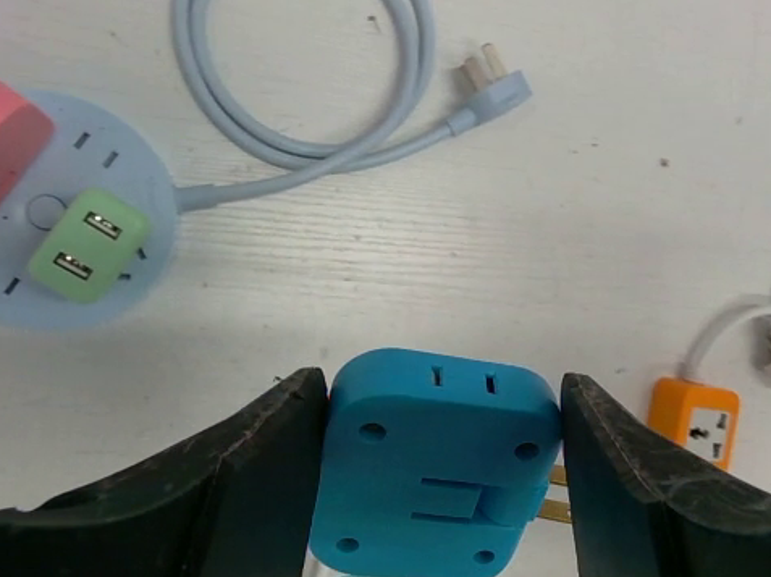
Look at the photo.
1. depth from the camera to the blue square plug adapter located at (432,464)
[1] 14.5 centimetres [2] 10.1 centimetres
[1]
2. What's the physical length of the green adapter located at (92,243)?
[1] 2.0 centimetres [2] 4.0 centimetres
[2]
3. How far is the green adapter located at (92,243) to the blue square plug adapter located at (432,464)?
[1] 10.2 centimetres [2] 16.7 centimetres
[2]
